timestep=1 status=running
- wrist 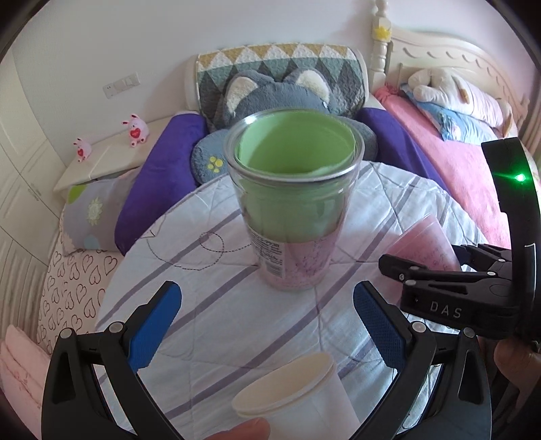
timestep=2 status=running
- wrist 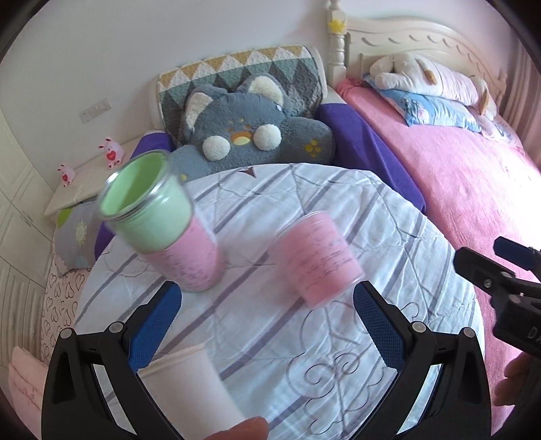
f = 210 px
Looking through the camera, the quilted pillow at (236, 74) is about 662mm away.
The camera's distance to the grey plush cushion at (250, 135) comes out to 670mm.
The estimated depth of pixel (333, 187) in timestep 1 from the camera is 83mm.
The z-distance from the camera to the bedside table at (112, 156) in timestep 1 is 840mm.
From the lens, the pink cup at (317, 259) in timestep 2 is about 158mm away.
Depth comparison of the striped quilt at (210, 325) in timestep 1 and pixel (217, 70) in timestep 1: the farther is pixel (217, 70) in timestep 1.
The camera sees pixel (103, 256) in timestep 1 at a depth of 714mm.
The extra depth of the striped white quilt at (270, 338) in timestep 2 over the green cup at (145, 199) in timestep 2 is 62mm.
